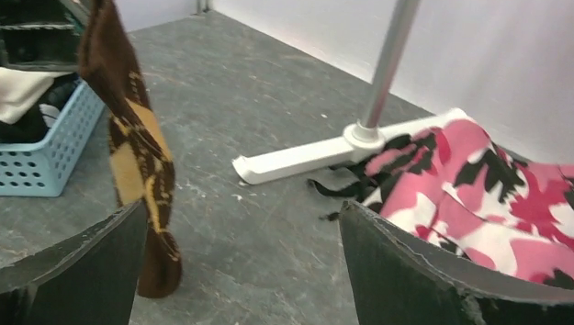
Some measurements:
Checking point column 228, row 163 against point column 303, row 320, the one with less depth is point column 303, row 320.
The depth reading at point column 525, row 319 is 2.1 in.
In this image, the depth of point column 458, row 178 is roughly 18.9 in.
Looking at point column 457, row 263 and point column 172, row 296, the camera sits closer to point column 457, row 263.
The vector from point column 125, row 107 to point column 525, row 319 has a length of 6.4 in.
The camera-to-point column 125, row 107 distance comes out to 6.8 in.
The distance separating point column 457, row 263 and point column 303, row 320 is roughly 11.6 in.
